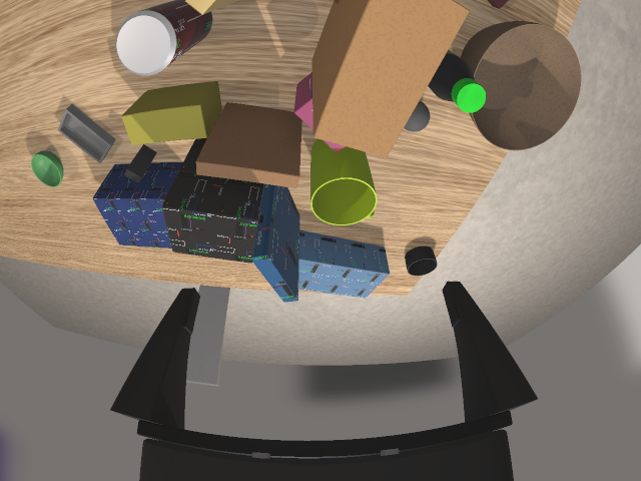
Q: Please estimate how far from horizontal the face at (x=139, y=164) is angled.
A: about 90°
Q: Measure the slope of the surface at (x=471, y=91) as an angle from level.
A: about 0°
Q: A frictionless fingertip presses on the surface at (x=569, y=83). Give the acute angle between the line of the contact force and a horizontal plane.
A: about 10°
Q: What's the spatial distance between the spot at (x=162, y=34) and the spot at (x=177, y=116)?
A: about 12 cm
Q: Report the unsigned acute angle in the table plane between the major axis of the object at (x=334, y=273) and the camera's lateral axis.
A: about 19°
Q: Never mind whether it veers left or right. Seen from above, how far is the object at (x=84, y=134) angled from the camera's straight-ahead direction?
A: about 34°
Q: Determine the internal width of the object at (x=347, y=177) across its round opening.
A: about 8 cm
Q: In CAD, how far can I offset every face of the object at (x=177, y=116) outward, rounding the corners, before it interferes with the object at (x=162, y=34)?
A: about 6 cm
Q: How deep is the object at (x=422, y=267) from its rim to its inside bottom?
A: about 3 cm
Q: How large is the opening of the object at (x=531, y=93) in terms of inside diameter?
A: about 18 cm
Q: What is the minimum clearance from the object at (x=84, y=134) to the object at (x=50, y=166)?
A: about 6 cm
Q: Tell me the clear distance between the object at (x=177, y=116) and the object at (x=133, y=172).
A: about 6 cm
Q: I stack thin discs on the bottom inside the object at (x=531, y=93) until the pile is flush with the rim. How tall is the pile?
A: about 8 cm
